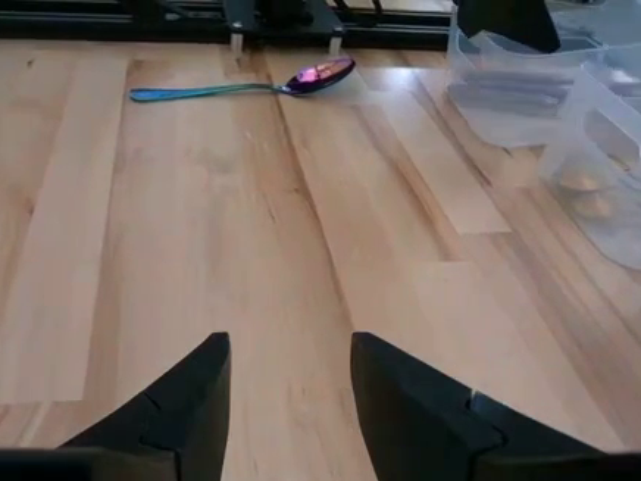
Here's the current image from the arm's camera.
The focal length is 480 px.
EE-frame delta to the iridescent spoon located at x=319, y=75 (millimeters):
right by 50, up by 67, forward by 372
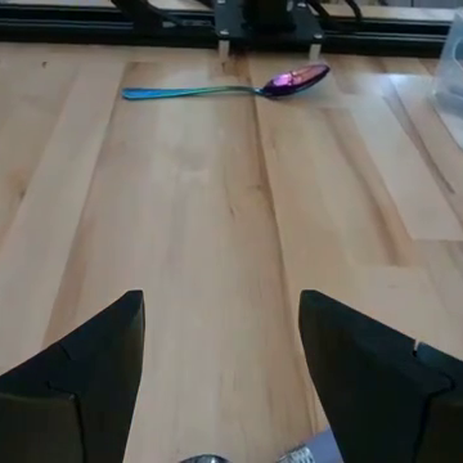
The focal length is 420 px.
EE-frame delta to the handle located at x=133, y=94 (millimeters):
left by 67, up by 40, forward by 340
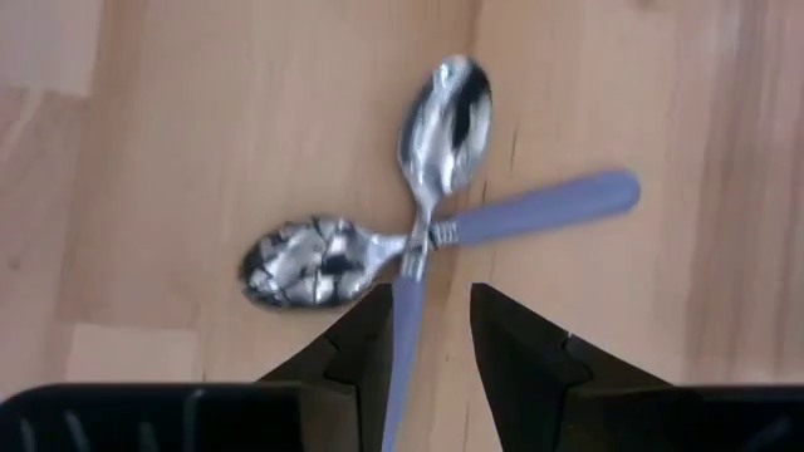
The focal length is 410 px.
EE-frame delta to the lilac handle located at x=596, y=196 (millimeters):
right by 72, up by 8, forward by 68
